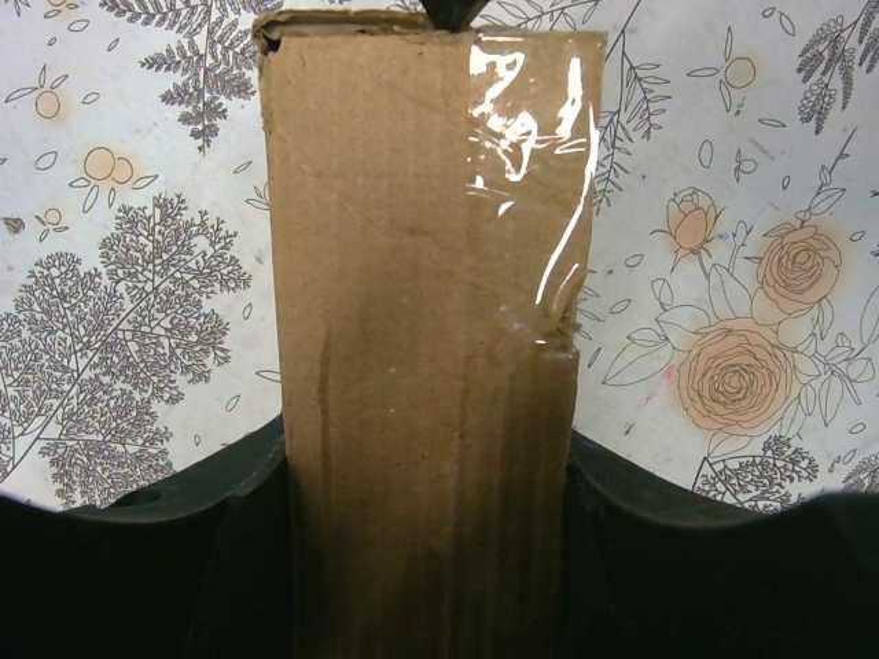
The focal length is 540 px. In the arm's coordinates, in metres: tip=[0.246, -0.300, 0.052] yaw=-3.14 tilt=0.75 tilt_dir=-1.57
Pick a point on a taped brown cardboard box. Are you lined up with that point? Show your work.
Taped brown cardboard box: pixel (431, 154)
Where the gripper would land, going straight down: (423, 399)
Error right in the image ≈ 0.001 m
Error up in the image ≈ 0.054 m
Image right, in the arm's axes = (cos(yaw), sin(yaw)) = (cos(-3.14), sin(-3.14)) = (-1.000, -0.002)
Image up, in the arm's axes = (-sin(yaw), cos(yaw)) = (0.002, -1.000)
Move = error right × image right + error up × image up = 0.001 × (-1.000, -0.002) + 0.054 × (0.002, -1.000) = (-0.001, -0.054) m
New position = tip + move = (0.246, -0.300) + (-0.001, -0.054) = (0.245, -0.354) m
Distance to move = √((-0.001)² + (-0.054)²) = 0.054 m
Lined up (within 0.02 m)? 0.054 ≥ 0.02, so no
